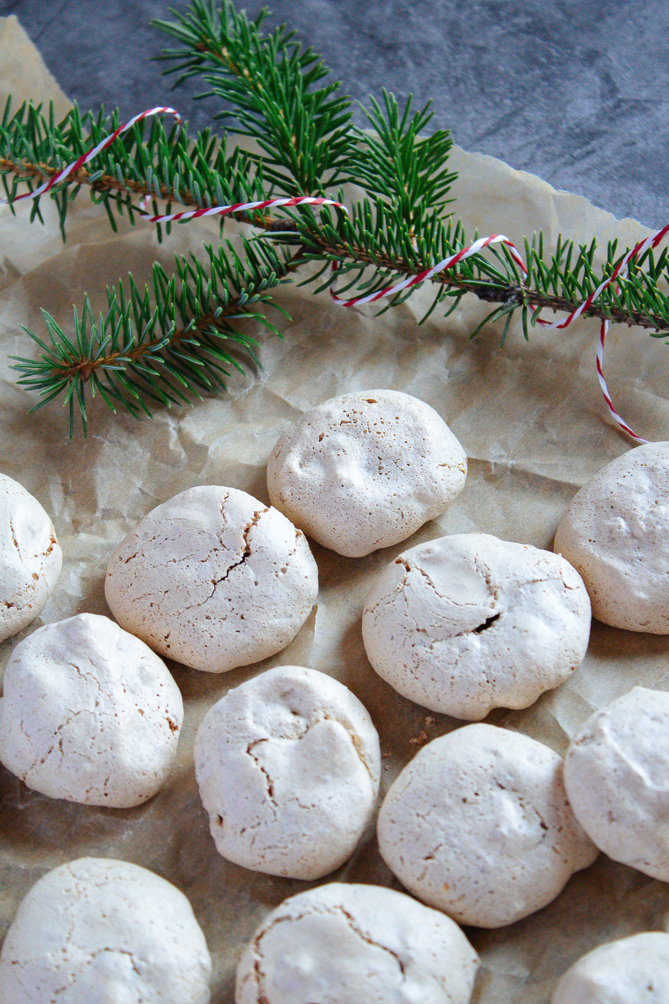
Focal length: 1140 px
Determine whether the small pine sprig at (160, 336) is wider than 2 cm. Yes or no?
yes
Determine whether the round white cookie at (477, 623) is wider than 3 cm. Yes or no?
yes
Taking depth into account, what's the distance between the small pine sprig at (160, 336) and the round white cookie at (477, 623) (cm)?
approx. 12.4 cm
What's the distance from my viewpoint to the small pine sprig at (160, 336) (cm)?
approx. 31.6 cm
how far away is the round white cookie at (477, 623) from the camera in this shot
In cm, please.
approx. 25.7 cm
